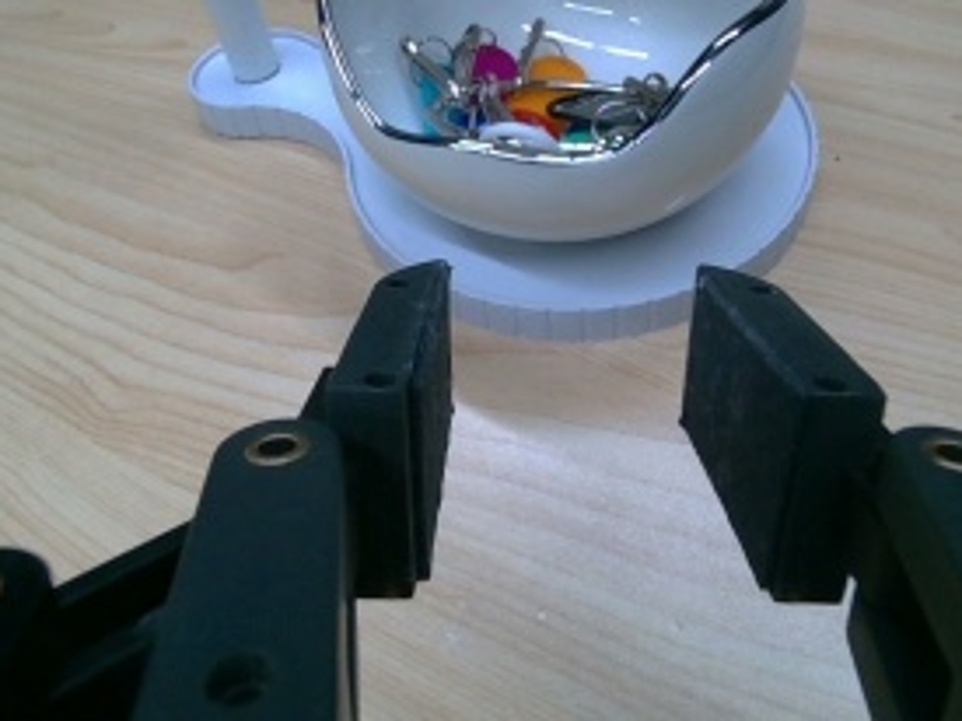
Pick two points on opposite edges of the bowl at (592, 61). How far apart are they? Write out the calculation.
Real span: about 12.0 cm
Edge pixels: (330, 61), (792, 61)
Span in the image = 792 - 330 = 462 px
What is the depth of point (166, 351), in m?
0.25
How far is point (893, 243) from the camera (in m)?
0.25
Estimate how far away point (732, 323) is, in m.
0.09
